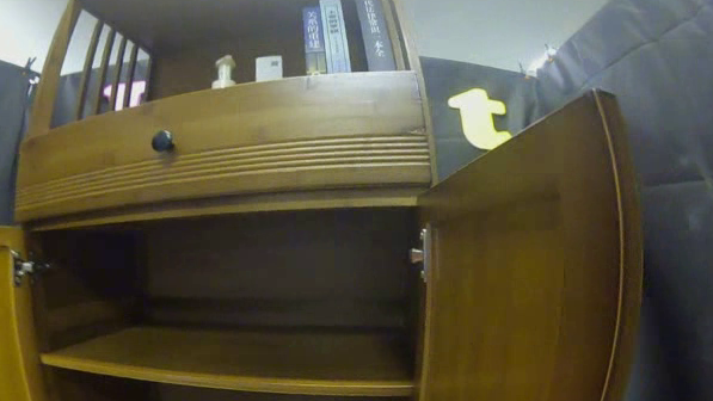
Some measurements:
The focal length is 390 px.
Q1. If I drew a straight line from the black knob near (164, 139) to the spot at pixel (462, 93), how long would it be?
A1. 113.3cm

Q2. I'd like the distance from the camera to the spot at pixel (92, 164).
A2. 39.6cm

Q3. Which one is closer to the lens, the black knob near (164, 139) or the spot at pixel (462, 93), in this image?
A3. The black knob near (164, 139)

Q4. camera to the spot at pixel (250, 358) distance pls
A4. 43.4cm

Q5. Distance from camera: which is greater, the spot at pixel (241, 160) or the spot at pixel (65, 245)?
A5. The spot at pixel (65, 245)

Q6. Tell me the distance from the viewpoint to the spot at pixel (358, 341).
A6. 52.9cm

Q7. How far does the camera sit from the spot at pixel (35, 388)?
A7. 33.1cm

